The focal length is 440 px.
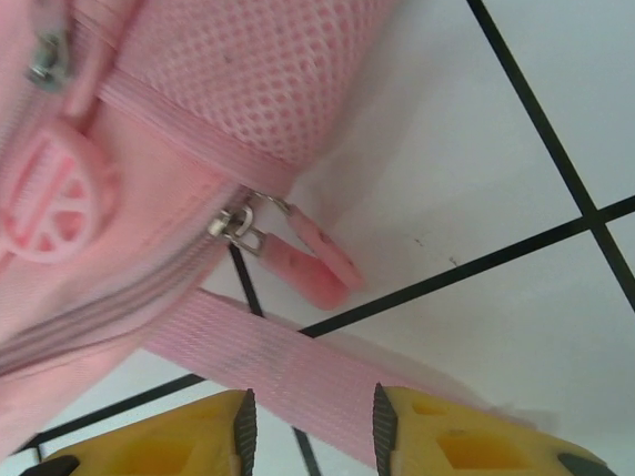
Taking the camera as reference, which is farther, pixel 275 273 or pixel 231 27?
pixel 275 273

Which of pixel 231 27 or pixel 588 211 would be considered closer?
pixel 231 27

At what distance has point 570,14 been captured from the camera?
0.13m

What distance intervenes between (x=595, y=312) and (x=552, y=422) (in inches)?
1.24

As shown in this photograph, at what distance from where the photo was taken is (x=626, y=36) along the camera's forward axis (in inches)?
4.89

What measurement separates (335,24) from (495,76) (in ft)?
0.19

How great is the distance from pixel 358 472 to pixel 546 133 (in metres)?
0.11

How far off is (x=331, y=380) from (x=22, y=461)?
124 millimetres

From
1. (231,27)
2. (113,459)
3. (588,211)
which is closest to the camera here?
(113,459)

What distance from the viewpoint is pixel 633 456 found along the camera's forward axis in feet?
0.36

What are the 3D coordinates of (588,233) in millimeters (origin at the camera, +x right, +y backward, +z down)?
(74, -120, -1)

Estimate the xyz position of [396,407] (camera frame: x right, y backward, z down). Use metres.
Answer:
(0.014, -0.077, 0.030)

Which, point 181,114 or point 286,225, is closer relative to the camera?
point 181,114

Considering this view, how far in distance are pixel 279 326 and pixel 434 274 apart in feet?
0.17

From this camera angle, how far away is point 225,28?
10.1cm

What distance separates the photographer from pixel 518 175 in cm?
12.7

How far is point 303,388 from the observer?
13.4cm

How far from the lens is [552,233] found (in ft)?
0.40

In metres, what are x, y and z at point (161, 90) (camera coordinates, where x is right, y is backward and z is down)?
(-0.038, -0.105, -0.036)

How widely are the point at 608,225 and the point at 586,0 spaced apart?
0.07 m

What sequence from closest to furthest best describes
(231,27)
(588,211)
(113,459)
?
(113,459) → (231,27) → (588,211)

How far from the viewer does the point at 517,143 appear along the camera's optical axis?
0.419 feet

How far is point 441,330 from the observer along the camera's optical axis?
0.13m
